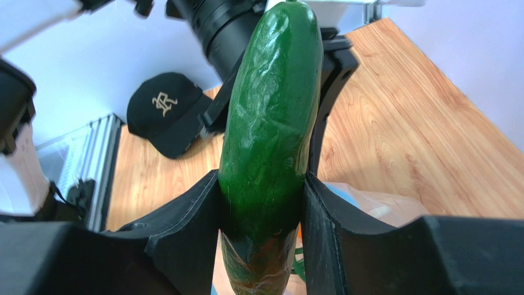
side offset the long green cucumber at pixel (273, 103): right 0.6 centimetres
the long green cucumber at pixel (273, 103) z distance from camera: 10.0 centimetres
